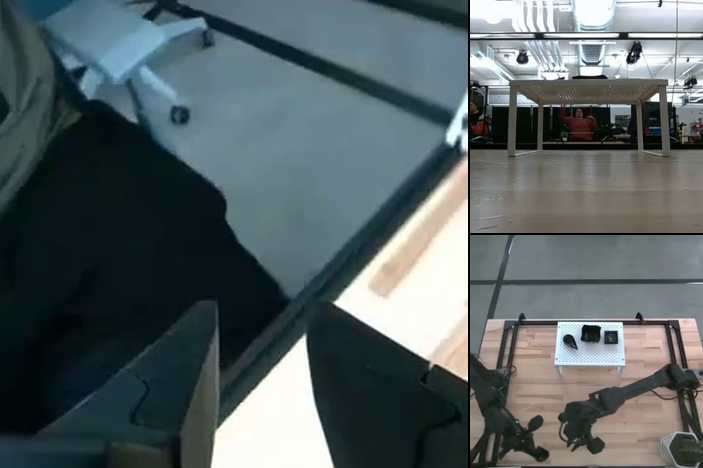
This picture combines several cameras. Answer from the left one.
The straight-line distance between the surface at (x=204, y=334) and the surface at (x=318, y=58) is 174.4cm.
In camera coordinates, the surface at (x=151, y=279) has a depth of 58.6cm.
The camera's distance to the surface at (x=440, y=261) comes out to 32.2cm.
